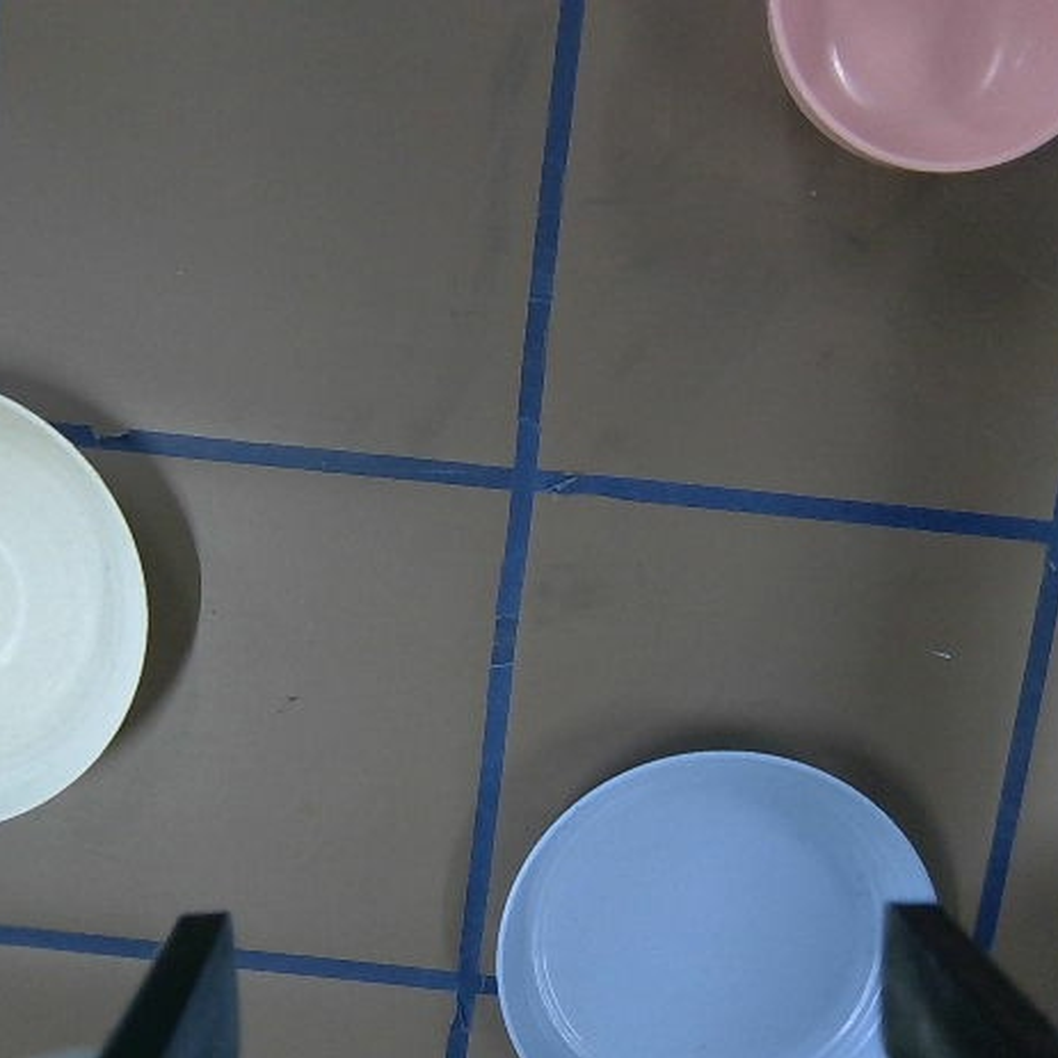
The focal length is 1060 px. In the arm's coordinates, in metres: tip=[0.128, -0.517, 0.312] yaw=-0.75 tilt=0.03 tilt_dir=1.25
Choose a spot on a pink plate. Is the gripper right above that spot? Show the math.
Pink plate: pixel (928, 85)
Going straight down, the gripper lands at: (511, 617)
Offset right in the image ≈ 0.173 m
Offset up in the image ≈ 0.220 m
Image right, in the arm's axes = (cos(yaw), sin(yaw)) = (cos(-0.75), sin(-0.75)) = (0.732, -0.682)
Image up, in the arm's axes = (-sin(yaw), cos(yaw)) = (0.682, 0.732)
Move = offset right * image right + offset up * image up = 0.173 * (0.732, -0.682) + 0.220 * (0.682, 0.732) = (0.277, 0.043) m
Target = tip + move = (0.128, -0.517) + (0.277, 0.043) = (0.405, -0.474) m
Distance to move = sqrt(0.277^2 + 0.043^2) = 0.280 m
Lined up (within 0.02 m)? 0.280 >= 0.02, so no
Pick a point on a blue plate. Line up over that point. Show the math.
Blue plate: pixel (693, 926)
Going straight down, the gripper lands at: (511, 617)
Offset right in the image ≈ 0.083 m
Offset up in the image ≈ -0.147 m
Image right, in the arm's axes = (cos(yaw), sin(yaw)) = (cos(-0.75), sin(-0.75)) = (0.732, -0.682)
Image up, in the arm's axes = (-sin(yaw), cos(yaw)) = (0.682, 0.732)
Move = offset right * image right + offset up * image up = 0.083 * (0.732, -0.682) + (-0.147) * (0.682, 0.732) = (-0.039, -0.164) m
Target = tip + move = (0.128, -0.517) + (-0.039, -0.164) = (0.089, -0.681) m
Distance to move = sqrt((-0.039)^2 + (-0.164)^2) = 0.169 m
Lined up before the move (within 0.02 m)? 0.169 >= 0.02, so no
